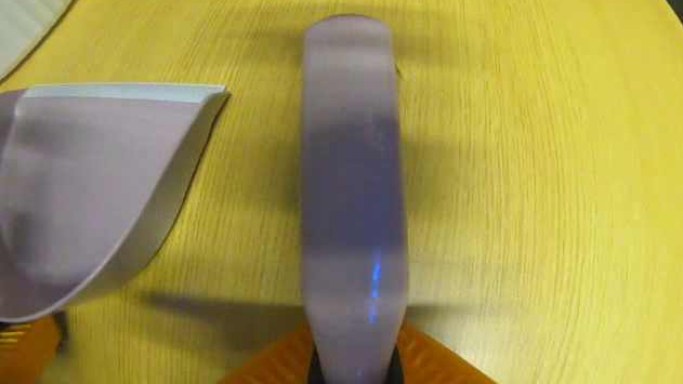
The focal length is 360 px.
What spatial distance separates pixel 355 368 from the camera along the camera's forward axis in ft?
0.30

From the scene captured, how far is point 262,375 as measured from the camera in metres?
0.10

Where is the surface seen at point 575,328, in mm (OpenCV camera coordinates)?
(130, 86, 146)

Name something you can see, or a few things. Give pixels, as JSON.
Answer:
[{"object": "dustpan", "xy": [76, 190]}, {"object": "broom handle", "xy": [352, 207]}]

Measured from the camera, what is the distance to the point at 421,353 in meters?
0.11

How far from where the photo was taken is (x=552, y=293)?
0.494ft

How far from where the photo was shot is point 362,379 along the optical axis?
3.67 inches

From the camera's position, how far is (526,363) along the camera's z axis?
0.475ft

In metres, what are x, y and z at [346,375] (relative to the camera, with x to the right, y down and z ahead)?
(0.001, 0.065, 0.094)

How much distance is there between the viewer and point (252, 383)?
0.300ft

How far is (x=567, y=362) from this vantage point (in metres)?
0.14
